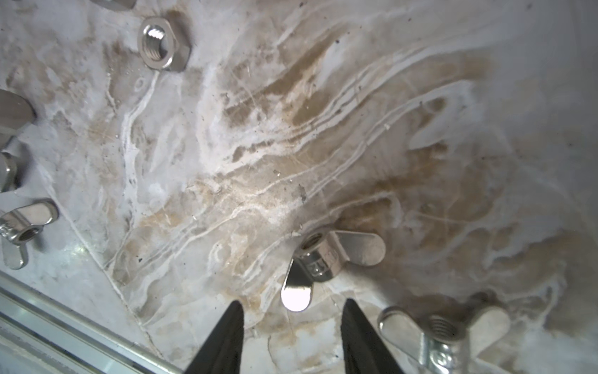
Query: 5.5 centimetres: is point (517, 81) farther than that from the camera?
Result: yes
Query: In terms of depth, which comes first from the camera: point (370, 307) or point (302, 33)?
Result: point (302, 33)
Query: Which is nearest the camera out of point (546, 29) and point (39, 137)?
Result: point (546, 29)
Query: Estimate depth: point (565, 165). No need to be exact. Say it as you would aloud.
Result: nine centimetres
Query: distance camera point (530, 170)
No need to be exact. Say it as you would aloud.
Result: nine centimetres
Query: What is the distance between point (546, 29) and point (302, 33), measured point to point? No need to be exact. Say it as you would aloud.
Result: nine centimetres
